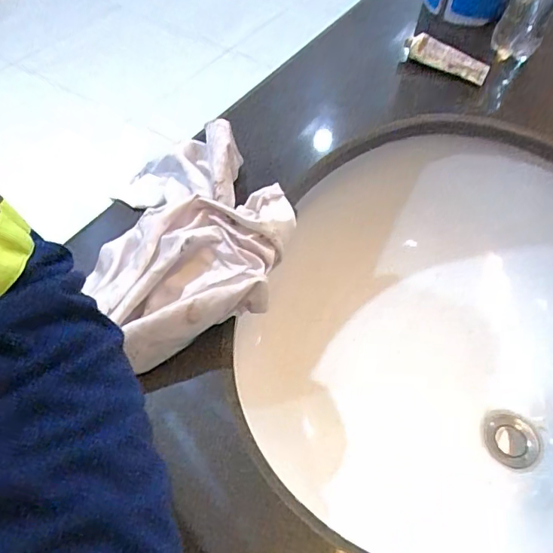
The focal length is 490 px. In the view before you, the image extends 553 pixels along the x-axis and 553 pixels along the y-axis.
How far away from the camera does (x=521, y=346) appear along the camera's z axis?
0.536 metres

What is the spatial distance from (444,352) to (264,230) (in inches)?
12.37

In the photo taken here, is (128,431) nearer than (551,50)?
Yes

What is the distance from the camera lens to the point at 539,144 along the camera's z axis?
1.732ft

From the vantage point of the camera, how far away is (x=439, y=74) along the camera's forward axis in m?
0.560

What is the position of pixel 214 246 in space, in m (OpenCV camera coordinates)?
(-0.045, -0.021, 0.348)

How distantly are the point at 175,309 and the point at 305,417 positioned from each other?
0.230 meters

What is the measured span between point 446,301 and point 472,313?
0.032 m

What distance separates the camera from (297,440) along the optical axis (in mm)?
472

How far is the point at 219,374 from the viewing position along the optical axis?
335 mm

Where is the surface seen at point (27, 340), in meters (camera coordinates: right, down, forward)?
(-0.088, 0.023, 0.172)

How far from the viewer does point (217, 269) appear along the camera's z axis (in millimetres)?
347

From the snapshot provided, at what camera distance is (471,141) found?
0.538 meters

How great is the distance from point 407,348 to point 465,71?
12.71 inches

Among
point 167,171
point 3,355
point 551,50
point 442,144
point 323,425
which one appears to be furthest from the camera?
point 551,50

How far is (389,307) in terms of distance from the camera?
1.897 feet

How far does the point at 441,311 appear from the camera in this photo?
0.568 metres

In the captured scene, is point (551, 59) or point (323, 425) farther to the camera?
point (551, 59)

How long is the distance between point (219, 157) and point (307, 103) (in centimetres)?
54.8

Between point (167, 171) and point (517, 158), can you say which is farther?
point (517, 158)

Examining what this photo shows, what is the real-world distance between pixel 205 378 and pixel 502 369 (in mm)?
363

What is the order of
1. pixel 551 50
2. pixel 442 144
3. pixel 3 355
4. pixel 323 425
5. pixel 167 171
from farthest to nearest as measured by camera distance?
1. pixel 551 50
2. pixel 442 144
3. pixel 323 425
4. pixel 167 171
5. pixel 3 355

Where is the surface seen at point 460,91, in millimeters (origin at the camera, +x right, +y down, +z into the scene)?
(221, -222, 584)
